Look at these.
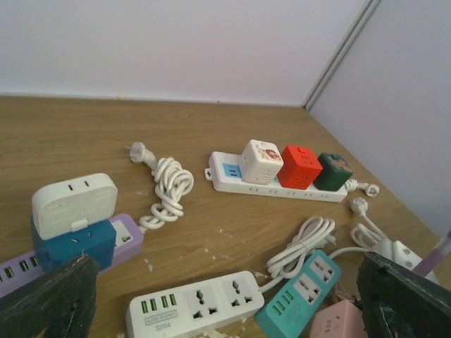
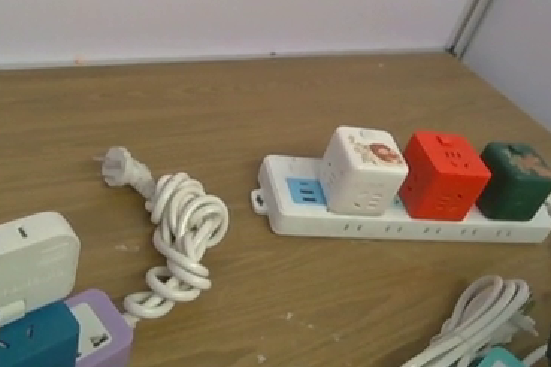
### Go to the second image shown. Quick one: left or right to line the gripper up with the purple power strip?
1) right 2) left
2) left

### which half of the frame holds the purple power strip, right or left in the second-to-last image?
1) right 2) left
2) left

